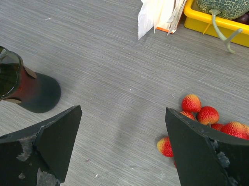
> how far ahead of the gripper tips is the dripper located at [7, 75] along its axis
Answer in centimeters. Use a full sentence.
The remaining forward travel before the fingers are even with the dripper located at [7, 75] is 7.7 centimeters.
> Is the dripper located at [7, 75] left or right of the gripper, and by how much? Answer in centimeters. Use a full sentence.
The left/right displacement of the dripper located at [7, 75] relative to the tool tip is 16.9 centimeters left.
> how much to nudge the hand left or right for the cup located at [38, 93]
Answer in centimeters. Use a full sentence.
The arm's lateral step to align the jaws with the cup located at [38, 93] is 16.5 centimeters left.
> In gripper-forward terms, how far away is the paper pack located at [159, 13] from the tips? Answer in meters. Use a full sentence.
In the gripper's forward direction, the gap from the tips to the paper pack located at [159, 13] measures 0.275 meters.
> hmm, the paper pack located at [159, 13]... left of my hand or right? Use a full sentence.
With respect to the fingers, the paper pack located at [159, 13] is located on the right.
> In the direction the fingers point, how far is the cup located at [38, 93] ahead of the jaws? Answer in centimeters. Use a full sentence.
The axial distance from the jaws to the cup located at [38, 93] is 10.6 centimeters.
